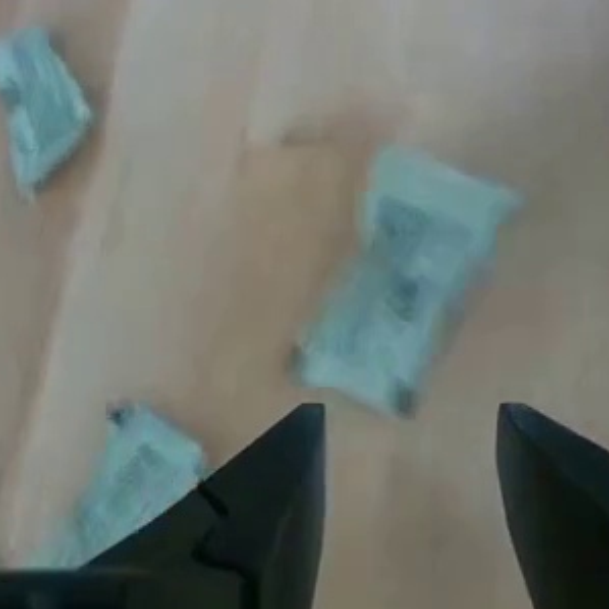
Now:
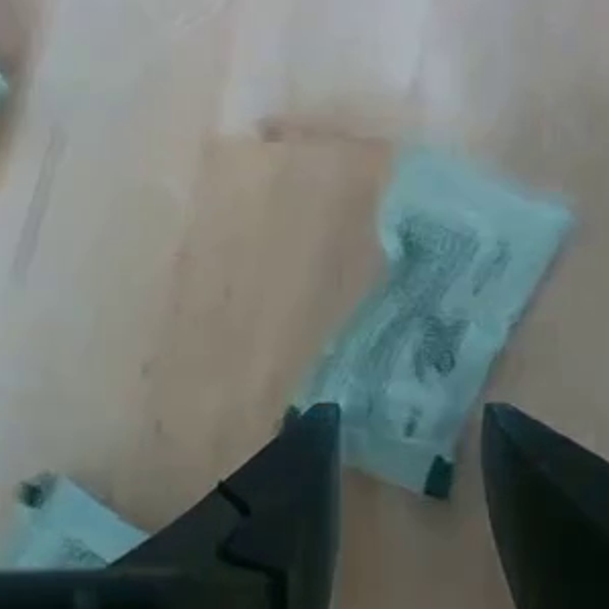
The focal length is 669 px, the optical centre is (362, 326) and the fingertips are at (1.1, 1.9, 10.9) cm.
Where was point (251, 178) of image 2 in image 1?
[272, 177]
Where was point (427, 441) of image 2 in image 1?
[393, 372]
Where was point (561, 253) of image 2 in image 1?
[505, 227]
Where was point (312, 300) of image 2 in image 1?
[315, 270]
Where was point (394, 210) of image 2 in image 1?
[376, 199]
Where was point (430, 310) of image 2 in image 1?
[401, 274]
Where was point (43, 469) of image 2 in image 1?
[126, 399]
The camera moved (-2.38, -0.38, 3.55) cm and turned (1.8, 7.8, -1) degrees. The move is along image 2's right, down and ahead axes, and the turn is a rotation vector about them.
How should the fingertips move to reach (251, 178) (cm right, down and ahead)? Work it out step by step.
Match in image 1: (272, 177)
Lens distortion: small
With the camera's turn undone = (272, 177) rotated by (-1.8, -7.8, 1) degrees = (180, 193)
Shift in x = 180 - 251 = -71 px
Pixels from centre = 180 - 362 = -182 px
Depth = (focal length * move right - pixels from centre * move ahead) / shift = (669 * (-2.38) - (-182) * 3.55) / (-71) = (-1592.22 - (-646.1)) / (-71) = -946.12 / (-71) = 13.3 cm
Right of the camera = (x - centre x) * depth / focal length = (251 - 362) * 13.3 / 669 = -2.2 cm
Down from the camera = (y - centre y) * depth / focal length = (178 - 326) * 13.3 / 669 = -2.9 cm
From the fingertips = (right, down, depth) - fingertips = (-2.2, -2.9, 13.3) - (1.1, 1.9, 10.9) = (-3.3, -4.8, 2.4) cm
Between the fingers? no
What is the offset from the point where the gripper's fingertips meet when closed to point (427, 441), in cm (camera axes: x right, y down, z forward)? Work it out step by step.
Match in image 1: (393, 372)
Lens distortion: small
With the camera's turn undone = (393, 372) rotated by (-1.8, -7.8, 1) degrees = (301, 393)
Shift in x = 301 - 427 = -126 px
Pixels from centre = 301 - 362 = -61 px
Depth = (focal length * move right - pixels from centre * move ahead) / shift = (669 * (-2.38) - (-61) * 3.55) / (-126) = (-1592.22 - (-216.55)) / (-126) = -1375.67 / (-126) = 10.9 cm
Right of the camera = (x - centre x) * depth / focal length = (427 - 362) * 10.9 / 669 = 1.1 cm
Down from the camera = (y - centre y) * depth / focal length = (441 - 326) * 10.9 / 669 = 1.9 cm
From the fingertips = (right, down, depth) - fingertips = (1.1, 1.9, 10.9) - (1.1, 1.9, 10.9) = (0.0, 0.0, 0.0) cm
Between the fingers? yes
